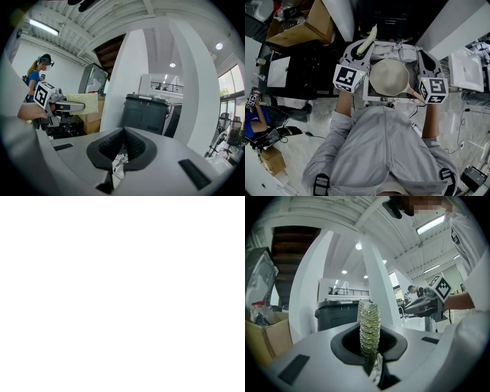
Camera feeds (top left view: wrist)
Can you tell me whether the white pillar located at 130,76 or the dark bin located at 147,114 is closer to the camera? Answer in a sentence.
The dark bin is nearer.
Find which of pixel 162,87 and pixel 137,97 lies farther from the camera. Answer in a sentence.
It would be pixel 162,87.
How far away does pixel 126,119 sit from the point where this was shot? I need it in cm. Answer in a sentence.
It's 69.9 centimeters away.
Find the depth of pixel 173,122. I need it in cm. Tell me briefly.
Depth: 63.2 centimeters.
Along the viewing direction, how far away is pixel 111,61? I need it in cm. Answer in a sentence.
I'd say 203.0 centimeters.
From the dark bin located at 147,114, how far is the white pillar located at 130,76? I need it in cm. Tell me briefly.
Somewhere around 85.9 centimeters.
